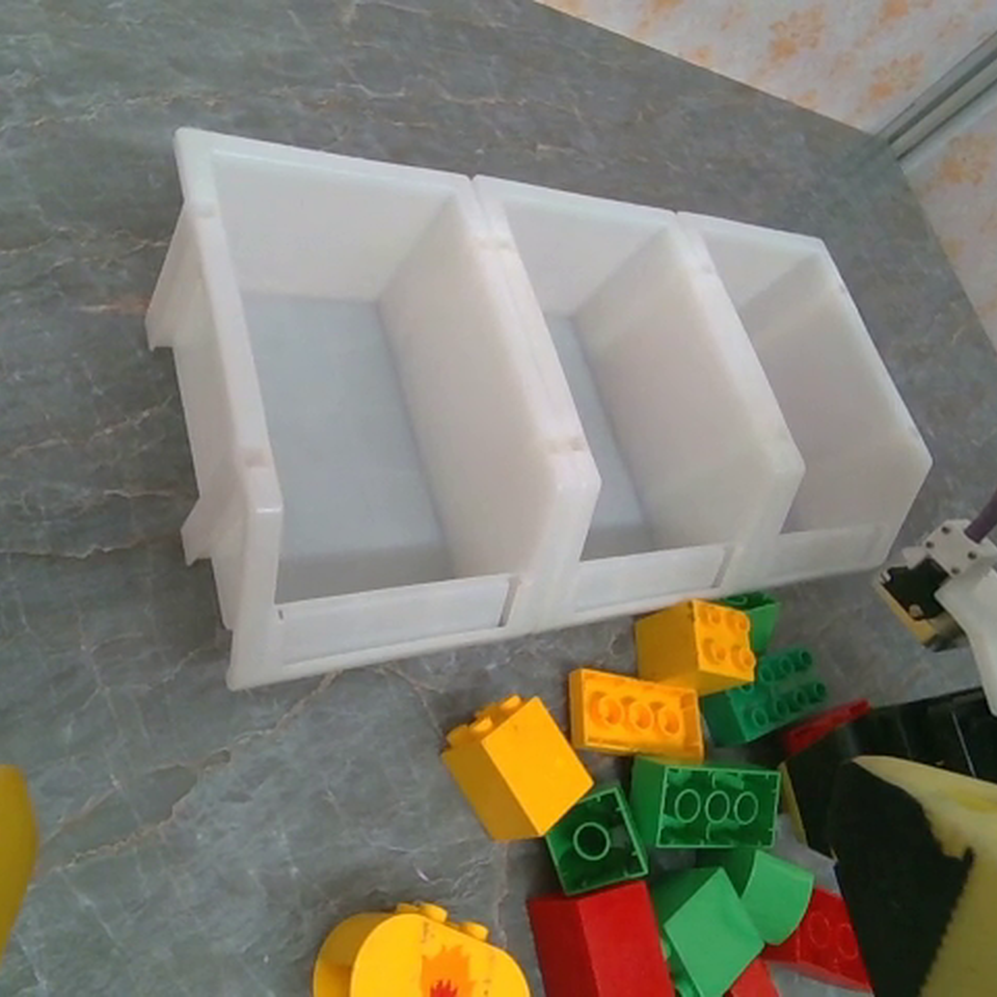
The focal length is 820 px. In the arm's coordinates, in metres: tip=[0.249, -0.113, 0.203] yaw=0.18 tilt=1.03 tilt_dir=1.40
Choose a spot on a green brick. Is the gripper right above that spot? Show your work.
Green brick: at (595, 842)
Where the gripper would land: (117, 883)
Offset right in the picture ≈ 0.168 m
Offset up in the picture ≈ 0.017 m
Picture right, in the arm's axes = (cos(yaw), sin(yaw)) = (cos(0.18), sin(0.18)) = (0.984, 0.179)
Picture up, in the arm's axes = (-sin(yaw), cos(yaw)) = (-0.179, 0.984)
Move = offset right * picture right + offset up * picture up = 0.168 * (0.984, 0.179) + 0.017 * (-0.179, 0.984) = (0.162, 0.047) m
Target = tip + move = (0.249, -0.113) + (0.162, 0.047) = (0.411, -0.066) m
Distance to move = sqrt(0.162^2 + 0.047^2) = 0.169 m
Lined up (within 0.02 m)? 0.169 >= 0.02, so no
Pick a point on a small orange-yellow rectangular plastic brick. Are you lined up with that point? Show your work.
Small orange-yellow rectangular plastic brick: at (516, 767)
Where the gripper would land: (117, 883)
Offset right in the picture ≈ 0.124 m
Offset up in the picture ≈ 0.038 m
Picture right, in the arm's axes = (cos(yaw), sin(yaw)) = (cos(0.18), sin(0.18)) = (0.984, 0.179)
Picture up, in the arm's axes = (-sin(yaw), cos(yaw)) = (-0.179, 0.984)
Move = offset right * picture right + offset up * picture up = 0.124 * (0.984, 0.179) + 0.038 * (-0.179, 0.984) = (0.115, 0.060) m
Target = tip + move = (0.249, -0.113) + (0.115, 0.060) = (0.364, -0.053) m
Distance to move = sqrt(0.115^2 + 0.060^2) = 0.130 m
Lined up (within 0.02 m)? 0.130 >= 0.02, so no
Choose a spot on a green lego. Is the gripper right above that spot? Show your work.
Green lego: at (784, 694)
Where the gripper would land: (117, 883)
Offset right in the picture ≈ 0.283 m
Offset up in the picture ≈ 0.085 m
Picture right, in the arm's axes = (cos(yaw), sin(yaw)) = (cos(0.18), sin(0.18)) = (0.984, 0.179)
Picture up, in the arm's axes = (-sin(yaw), cos(yaw)) = (-0.179, 0.984)
Move = offset right * picture right + offset up * picture up = 0.283 * (0.984, 0.179) + 0.085 * (-0.179, 0.984) = (0.263, 0.134) m
Target = tip + move = (0.249, -0.113) + (0.263, 0.134) = (0.512, 0.021) m
Distance to move = sqrt(0.263^2 + 0.134^2) = 0.295 m
Lined up (within 0.02 m)? 0.295 >= 0.02, so no
